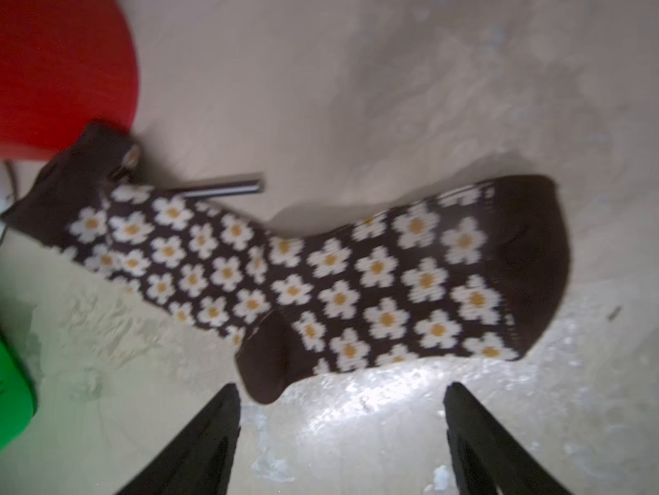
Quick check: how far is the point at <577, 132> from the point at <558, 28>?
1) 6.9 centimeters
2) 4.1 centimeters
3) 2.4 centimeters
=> 2) 4.1 centimeters
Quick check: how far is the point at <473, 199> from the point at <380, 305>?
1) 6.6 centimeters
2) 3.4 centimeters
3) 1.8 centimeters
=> 1) 6.6 centimeters
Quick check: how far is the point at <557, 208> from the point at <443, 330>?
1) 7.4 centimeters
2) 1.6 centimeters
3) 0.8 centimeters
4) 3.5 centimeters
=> 1) 7.4 centimeters
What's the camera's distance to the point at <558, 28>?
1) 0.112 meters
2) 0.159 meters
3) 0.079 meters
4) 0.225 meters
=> 1) 0.112 meters
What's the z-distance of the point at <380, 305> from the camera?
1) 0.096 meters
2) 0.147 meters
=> 2) 0.147 meters
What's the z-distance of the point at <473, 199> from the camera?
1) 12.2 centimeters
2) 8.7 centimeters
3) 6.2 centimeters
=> 1) 12.2 centimeters
